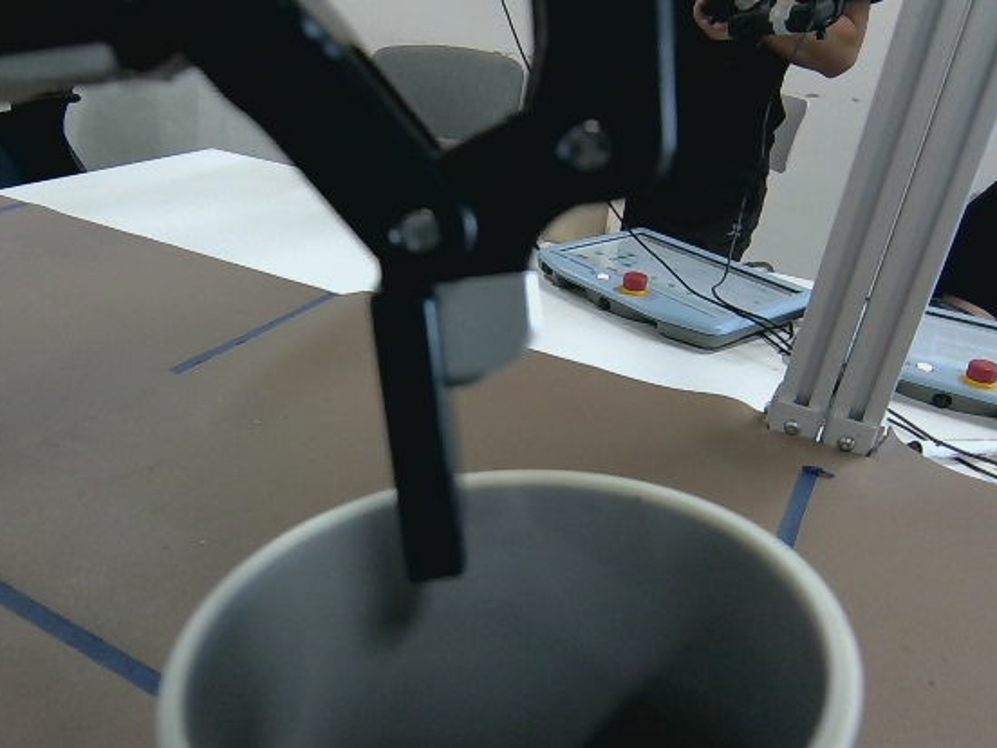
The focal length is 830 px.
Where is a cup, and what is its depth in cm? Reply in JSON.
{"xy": [631, 676], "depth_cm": 13.2}
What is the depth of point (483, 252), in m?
0.122
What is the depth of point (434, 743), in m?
0.143
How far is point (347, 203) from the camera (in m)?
0.118
